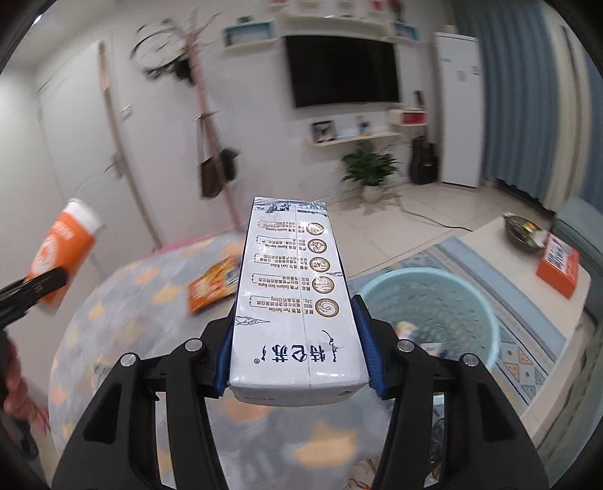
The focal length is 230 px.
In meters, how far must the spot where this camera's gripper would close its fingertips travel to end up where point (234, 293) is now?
0.220

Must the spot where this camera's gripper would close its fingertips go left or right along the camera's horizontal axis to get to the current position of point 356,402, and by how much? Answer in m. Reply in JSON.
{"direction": "right", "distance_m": 0.053}

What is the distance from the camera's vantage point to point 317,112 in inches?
64.97

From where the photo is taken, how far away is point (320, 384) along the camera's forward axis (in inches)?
2.74

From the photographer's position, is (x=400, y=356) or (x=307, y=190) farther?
(x=307, y=190)

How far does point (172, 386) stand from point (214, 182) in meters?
1.503

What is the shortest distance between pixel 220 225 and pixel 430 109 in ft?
8.125

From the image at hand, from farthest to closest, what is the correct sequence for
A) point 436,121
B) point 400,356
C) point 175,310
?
point 436,121 → point 175,310 → point 400,356

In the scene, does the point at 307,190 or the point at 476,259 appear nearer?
the point at 476,259

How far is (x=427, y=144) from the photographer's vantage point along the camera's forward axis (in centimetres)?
205.7

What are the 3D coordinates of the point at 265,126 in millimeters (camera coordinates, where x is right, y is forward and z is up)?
(-267, 1580, 891)

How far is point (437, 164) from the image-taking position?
2.168 meters

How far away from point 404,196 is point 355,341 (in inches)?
88.43

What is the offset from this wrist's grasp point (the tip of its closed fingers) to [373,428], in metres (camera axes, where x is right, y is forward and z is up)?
(0.073, 0.044, -0.150)

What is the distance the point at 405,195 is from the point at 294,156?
1130 millimetres

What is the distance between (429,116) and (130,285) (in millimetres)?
2793

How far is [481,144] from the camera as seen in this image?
1680mm

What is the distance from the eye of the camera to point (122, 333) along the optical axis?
11.00 inches

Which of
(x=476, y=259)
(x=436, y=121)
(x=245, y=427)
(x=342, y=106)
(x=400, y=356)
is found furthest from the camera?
(x=436, y=121)

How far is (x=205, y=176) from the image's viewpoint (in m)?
1.336

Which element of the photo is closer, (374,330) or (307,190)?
(374,330)

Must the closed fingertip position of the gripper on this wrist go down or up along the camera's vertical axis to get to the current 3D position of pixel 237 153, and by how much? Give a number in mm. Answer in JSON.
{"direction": "up", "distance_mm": 642}

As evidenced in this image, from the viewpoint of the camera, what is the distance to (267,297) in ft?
0.320

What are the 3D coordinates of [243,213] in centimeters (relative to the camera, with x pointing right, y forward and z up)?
(-47.7, 187.4, 25.8)

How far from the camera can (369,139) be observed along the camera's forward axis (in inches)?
74.66

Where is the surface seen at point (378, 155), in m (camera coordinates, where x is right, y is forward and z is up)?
(0.677, 1.853, 0.788)

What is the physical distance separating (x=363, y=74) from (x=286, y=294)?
2.098 meters
